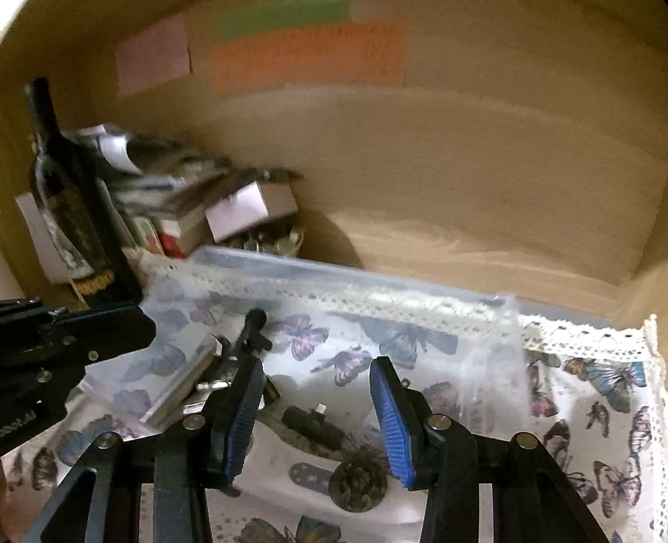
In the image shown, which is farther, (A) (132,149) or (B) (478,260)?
(B) (478,260)

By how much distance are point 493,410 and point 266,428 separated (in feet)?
0.545

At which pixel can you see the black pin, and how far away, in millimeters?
[252,325], 253 millimeters

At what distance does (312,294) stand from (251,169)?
0.477 feet

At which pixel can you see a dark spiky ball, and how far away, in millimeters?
(359, 479), 135 millimeters

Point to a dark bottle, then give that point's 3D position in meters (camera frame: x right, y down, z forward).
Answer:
[64, 198], at (-0.251, -0.076, 0.193)

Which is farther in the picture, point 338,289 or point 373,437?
point 338,289

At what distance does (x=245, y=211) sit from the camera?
0.277m

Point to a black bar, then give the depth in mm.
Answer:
(311, 425), 184 mm

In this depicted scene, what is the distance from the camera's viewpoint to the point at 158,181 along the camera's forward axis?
25.4cm

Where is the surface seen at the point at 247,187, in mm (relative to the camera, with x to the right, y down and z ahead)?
(-81, -80, 271)

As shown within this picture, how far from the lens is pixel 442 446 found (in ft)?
0.215

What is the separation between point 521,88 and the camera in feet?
0.640

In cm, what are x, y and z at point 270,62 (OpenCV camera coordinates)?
(-6.0, -21.5, 25.0)

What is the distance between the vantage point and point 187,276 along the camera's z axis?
0.290m

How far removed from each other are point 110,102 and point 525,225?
57.4cm

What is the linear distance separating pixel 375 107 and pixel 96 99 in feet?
1.424

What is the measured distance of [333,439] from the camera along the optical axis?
181 millimetres

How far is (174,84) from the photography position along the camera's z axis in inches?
11.11

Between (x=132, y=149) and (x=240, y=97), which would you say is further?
(x=240, y=97)

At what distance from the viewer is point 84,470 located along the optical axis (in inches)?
1.64
